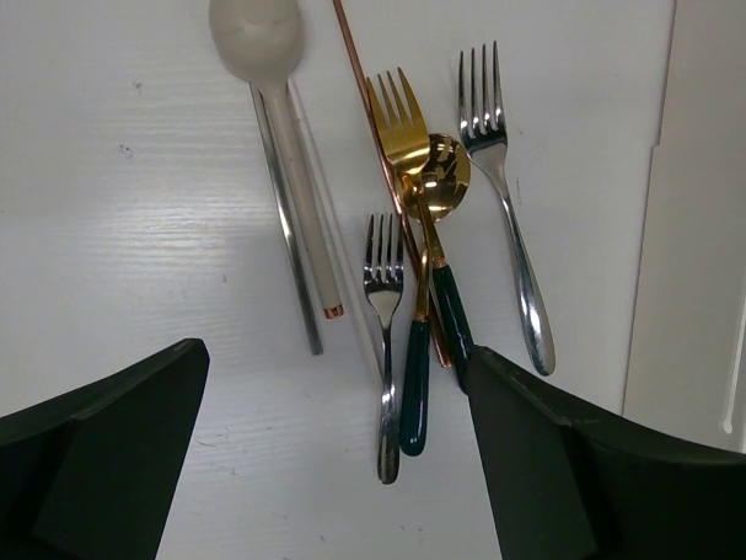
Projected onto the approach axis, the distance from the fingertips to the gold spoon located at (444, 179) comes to 5 inches.
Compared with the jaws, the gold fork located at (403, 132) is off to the right.
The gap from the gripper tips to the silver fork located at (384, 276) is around 5 inches.
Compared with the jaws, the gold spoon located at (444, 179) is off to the right.
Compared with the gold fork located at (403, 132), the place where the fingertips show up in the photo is lower.
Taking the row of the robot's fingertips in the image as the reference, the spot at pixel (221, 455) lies below it.
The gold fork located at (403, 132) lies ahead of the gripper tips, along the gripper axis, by 6 inches.
